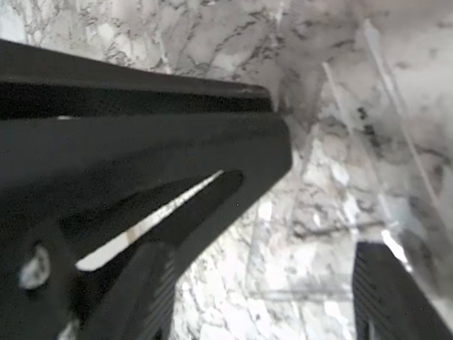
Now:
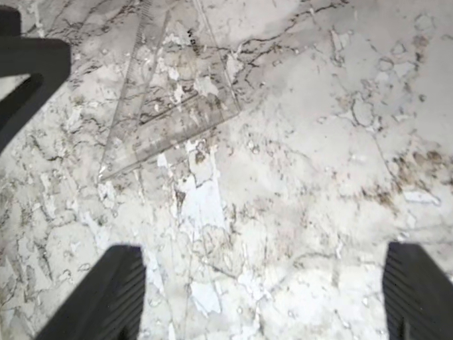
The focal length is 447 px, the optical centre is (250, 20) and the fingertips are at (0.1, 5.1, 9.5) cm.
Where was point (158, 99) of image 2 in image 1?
[318, 207]
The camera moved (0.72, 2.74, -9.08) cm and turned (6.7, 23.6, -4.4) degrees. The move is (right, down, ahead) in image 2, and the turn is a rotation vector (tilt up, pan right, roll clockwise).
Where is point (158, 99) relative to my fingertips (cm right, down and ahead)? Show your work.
Match in image 1: (318, 207)
Lens distortion: small
With the camera's turn undone = (318, 207) rotated by (-6.7, -23.6, 4.4) degrees = (111, 277)
Disparity in y = 277 - 99 = 178 px
Pixels from centre = 277 - 20 = 257 px
Depth = (focal length * move down - pixels from centre * move ahead) / disparity = (447 * 2.74 - 257 * (-9.08)) / 178 = (1224.78 - (-2333.56)) / 178 = 3558.34 / 178 = 20.0 cm
Right of the camera ~ -4.1 cm
Down from the camera ~ 3.3 cm
Offset = (right, down, depth) - fingertips = (-4.1, 3.3, 20.0) - (0.1, 5.1, 9.5) = (-4.2, -1.8, 10.5) cm
Between the fingers? no
